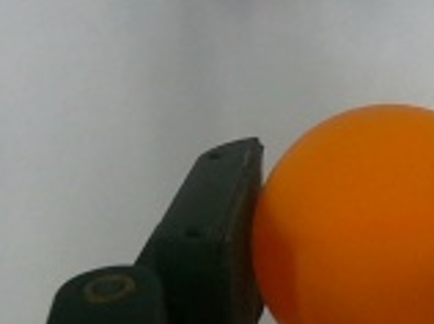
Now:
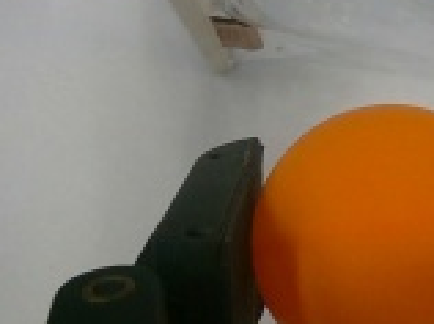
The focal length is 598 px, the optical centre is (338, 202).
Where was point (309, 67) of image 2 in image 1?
out of view
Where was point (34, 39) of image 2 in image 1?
out of view
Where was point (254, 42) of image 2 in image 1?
out of view
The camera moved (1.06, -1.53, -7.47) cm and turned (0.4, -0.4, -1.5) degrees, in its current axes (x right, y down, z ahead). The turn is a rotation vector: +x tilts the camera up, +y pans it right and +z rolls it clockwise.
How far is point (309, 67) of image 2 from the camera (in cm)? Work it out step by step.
Match in image 1: out of view, so can't triangulate
Estimated depth ≈ 28.7 cm
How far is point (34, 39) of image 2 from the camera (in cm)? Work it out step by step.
Match in image 1: out of view, so can't triangulate
Estimated depth ≈ 30.1 cm
